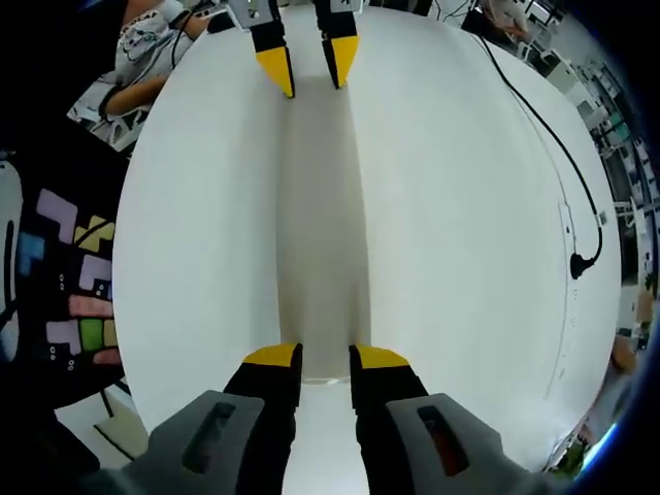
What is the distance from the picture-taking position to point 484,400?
0.135 metres

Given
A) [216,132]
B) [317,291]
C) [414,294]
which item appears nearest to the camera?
[317,291]

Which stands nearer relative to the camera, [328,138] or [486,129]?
[328,138]

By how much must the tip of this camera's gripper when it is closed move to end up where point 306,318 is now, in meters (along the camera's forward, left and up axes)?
(-0.003, 0.024, 0.013)

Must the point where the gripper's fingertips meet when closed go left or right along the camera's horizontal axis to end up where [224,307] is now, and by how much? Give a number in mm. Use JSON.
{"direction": "left", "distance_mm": 91}

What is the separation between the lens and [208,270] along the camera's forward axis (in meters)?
0.154

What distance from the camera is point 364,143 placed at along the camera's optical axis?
6.65 inches

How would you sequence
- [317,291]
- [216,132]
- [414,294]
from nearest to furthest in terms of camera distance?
[317,291] < [414,294] < [216,132]

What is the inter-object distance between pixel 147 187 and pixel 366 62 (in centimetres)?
28.5

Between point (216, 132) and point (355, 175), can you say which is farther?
point (216, 132)

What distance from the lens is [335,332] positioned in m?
0.123

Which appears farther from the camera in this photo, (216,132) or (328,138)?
(216,132)

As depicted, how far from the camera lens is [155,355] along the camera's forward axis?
142 millimetres

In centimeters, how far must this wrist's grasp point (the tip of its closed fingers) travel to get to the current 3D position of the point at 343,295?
2.7

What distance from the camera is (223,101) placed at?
17.9 centimetres

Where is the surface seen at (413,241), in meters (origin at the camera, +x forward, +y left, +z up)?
(0.157, -0.065, 0.004)

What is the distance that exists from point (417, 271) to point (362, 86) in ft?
0.629

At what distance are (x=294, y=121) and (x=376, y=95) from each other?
0.100 m

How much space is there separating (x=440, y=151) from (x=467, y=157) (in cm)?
3.3

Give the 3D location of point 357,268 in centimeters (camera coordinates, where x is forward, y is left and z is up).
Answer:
(13.2, -1.8, -1.3)

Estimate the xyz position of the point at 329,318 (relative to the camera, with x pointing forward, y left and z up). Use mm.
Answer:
(125, -1, -42)

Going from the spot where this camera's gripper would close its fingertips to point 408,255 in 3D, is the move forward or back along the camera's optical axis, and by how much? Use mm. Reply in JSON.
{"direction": "forward", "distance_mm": 28}

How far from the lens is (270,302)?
0.151 meters

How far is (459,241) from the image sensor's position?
15.7 centimetres

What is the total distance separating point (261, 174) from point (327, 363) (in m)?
0.148

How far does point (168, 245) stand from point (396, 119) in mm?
240

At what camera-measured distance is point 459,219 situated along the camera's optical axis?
0.160 metres
